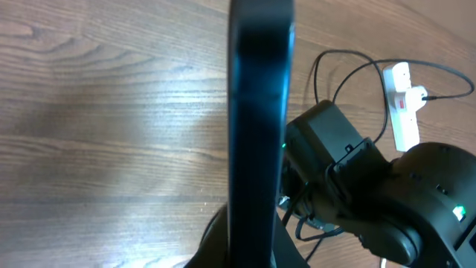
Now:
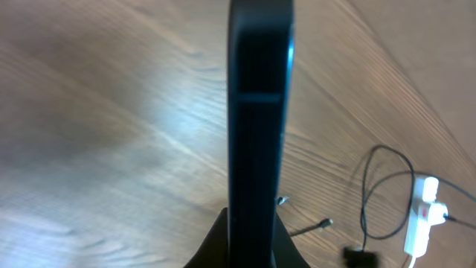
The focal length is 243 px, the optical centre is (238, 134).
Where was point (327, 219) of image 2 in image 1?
hidden
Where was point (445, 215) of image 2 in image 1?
[424, 97]
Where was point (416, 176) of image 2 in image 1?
[383, 69]
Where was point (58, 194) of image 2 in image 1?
out of view
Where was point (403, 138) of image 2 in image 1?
[350, 33]
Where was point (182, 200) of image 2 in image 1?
[110, 199]
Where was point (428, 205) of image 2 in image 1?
[403, 93]
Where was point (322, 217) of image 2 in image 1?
hidden
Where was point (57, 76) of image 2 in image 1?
out of view
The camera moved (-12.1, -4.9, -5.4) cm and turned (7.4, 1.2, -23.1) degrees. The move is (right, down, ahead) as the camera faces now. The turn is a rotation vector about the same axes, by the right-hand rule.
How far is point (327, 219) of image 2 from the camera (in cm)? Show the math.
Match in image 1: hidden, so can't triangulate
Depth by eye ~ 49.3 cm
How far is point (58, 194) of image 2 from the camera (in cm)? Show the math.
Match in image 1: out of view, so can't triangulate
Depth by eye ~ 29.2 cm
